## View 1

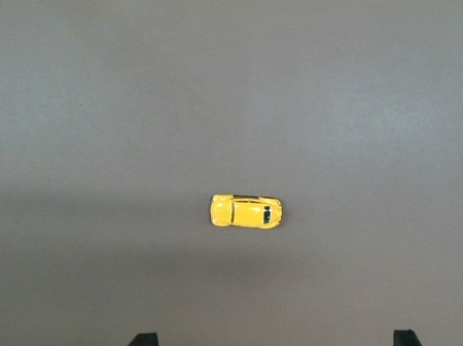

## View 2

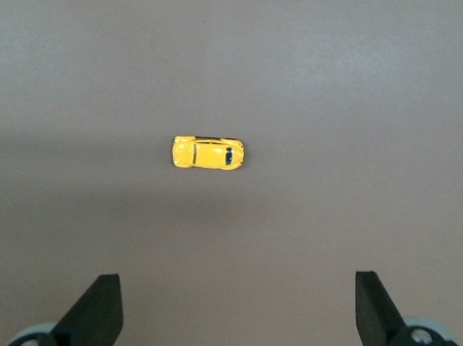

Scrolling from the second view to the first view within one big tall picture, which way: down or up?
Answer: up
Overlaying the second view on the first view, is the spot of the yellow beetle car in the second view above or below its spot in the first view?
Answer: above
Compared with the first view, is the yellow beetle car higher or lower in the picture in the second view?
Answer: higher
